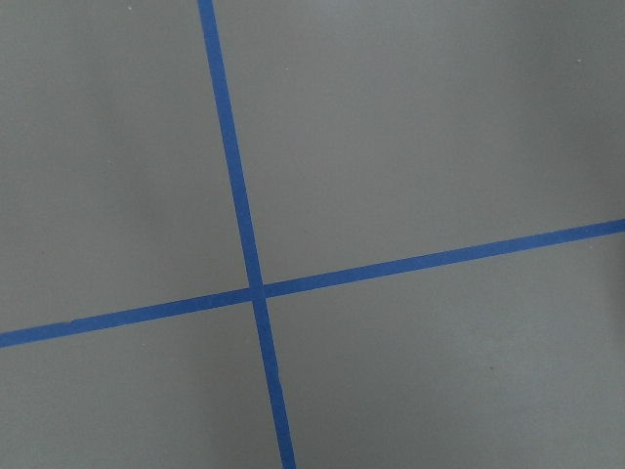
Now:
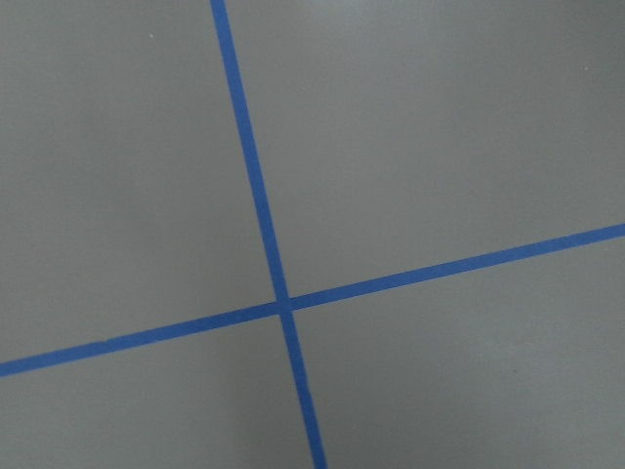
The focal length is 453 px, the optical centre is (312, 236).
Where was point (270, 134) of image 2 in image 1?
[249, 113]
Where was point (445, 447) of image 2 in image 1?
[418, 442]
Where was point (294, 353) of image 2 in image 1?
[266, 341]
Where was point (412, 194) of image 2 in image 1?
[394, 183]
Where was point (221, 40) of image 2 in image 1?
[200, 13]
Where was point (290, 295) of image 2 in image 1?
[264, 282]
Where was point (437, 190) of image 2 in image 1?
[420, 179]
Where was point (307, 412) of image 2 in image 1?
[277, 403]
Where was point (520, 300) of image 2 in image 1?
[500, 296]
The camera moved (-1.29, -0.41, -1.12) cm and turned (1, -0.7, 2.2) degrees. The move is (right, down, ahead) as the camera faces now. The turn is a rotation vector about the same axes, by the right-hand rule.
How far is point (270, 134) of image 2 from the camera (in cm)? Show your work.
Same point in image 1: (249, 113)
Lens distortion: small
Corrected for the turn = (249, 113) rotated by (-1, 0.7, -2.2) degrees = (250, 124)
Parallax in x = 250 - 270 = -20 px
Pixels from centre = 250 - 312 = -62 px
Depth = (focal length * move right - pixels from centre * move ahead) / parallax = (453 * (-1.29) - (-62) * (-1.12)) / (-20) = (-584.37 - 69.44) / (-20) = -653.81 / (-20) = 32.7 cm
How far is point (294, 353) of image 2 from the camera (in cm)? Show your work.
Same point in image 1: (266, 341)
Lens distortion: small
Corrected for the turn = (266, 341) rotated by (-1, 0.7, -2.2) degrees = (276, 351)
Parallax in x = 276 - 294 = -18 px
Pixels from centre = 276 - 312 = -36 px
Depth = (focal length * move right - pixels from centre * move ahead) / parallax = (453 * (-1.29) - (-36) * (-1.12)) / (-18) = (-584.37 - 40.32) / (-18) = -624.69 / (-18) = 34.7 cm
